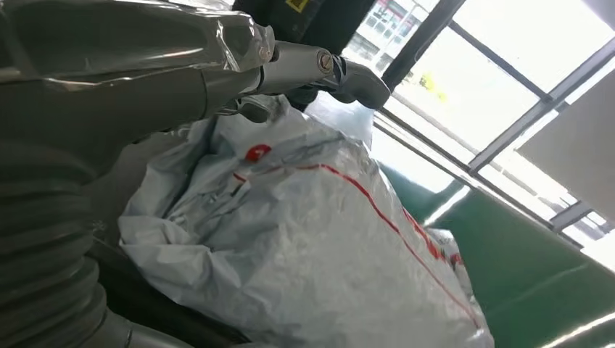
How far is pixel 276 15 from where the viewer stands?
1.183 feet
